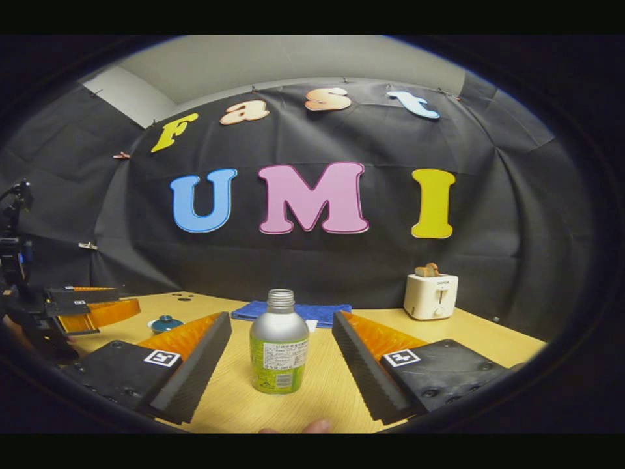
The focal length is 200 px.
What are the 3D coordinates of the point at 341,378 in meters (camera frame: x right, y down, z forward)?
(0.059, 0.251, 0.224)

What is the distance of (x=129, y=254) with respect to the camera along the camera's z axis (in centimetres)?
56.6

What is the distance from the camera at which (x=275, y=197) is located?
0.66 meters

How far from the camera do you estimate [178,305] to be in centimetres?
53.4

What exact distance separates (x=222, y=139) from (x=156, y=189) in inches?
15.35

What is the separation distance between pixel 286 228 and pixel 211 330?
0.57 metres

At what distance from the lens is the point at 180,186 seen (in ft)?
2.23

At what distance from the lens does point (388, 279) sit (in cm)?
62.8

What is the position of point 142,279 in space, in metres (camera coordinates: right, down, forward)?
(-0.767, 0.220, 0.614)

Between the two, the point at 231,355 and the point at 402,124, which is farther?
the point at 402,124

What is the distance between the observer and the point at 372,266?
0.64 meters

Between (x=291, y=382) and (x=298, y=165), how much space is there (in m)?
0.68

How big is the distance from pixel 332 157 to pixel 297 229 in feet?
1.03

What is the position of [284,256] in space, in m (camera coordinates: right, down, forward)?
(-0.096, 0.084, 0.669)

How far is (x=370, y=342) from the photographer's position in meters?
0.09

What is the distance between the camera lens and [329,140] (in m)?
0.64

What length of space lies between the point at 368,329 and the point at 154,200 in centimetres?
93.1

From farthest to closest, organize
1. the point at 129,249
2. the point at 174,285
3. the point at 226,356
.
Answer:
the point at 174,285
the point at 129,249
the point at 226,356

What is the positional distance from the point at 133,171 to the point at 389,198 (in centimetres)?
111.1

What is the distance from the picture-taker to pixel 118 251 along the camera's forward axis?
51.9 centimetres

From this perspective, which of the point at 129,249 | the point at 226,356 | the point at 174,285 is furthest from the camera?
the point at 174,285
